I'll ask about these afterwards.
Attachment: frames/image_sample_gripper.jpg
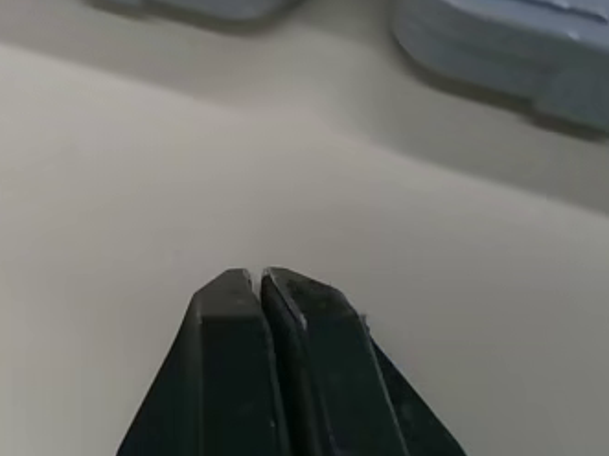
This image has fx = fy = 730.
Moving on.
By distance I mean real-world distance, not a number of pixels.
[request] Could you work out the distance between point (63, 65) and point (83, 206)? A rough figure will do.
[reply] 1 inch.
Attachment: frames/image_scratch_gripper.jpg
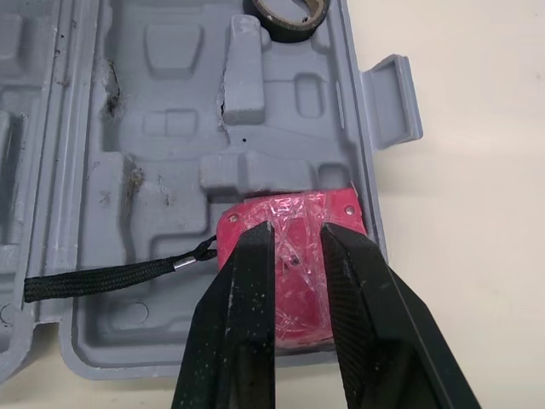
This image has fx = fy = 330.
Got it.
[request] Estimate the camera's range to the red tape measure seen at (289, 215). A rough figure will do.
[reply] 5 inches.
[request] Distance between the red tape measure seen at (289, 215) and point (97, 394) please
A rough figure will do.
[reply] 4 inches.
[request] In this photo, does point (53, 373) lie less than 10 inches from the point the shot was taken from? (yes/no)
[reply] Yes.
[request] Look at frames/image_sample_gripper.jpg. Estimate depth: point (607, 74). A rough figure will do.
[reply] 4 inches.
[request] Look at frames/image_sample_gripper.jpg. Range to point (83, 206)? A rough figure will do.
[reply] 4 inches.
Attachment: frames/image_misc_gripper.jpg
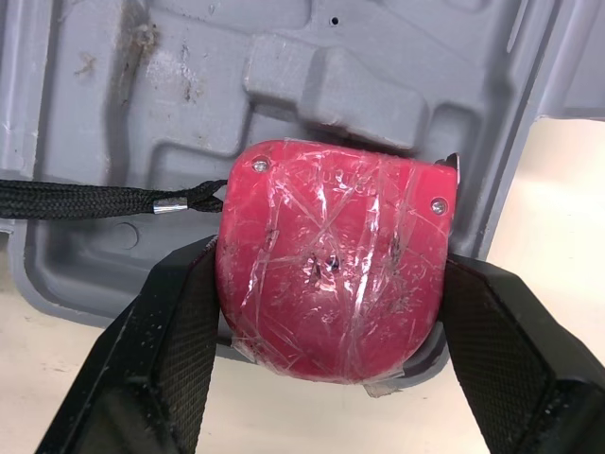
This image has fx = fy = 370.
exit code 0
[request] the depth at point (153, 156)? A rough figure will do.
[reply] 4 inches.
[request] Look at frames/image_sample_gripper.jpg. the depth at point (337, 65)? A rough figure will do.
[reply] 5 inches.
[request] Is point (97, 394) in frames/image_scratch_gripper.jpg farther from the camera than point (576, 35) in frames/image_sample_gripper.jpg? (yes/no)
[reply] Yes.
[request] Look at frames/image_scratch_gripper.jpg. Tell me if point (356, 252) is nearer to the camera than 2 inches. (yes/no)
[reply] No.
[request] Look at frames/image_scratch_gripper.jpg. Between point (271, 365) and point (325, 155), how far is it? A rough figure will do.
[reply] 4 inches.
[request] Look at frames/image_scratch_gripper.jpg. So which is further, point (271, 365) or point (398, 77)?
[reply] Point (398, 77).
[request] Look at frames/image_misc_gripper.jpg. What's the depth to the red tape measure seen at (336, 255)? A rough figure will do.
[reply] 3 inches.
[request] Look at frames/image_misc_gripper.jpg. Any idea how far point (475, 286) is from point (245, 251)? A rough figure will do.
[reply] 2 inches.
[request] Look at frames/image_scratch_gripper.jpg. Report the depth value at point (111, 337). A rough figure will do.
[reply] 5 inches.
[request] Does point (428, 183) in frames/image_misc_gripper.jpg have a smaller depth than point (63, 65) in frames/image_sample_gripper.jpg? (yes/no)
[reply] Yes.
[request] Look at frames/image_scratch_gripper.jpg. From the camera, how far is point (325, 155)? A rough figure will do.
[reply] 6 inches.
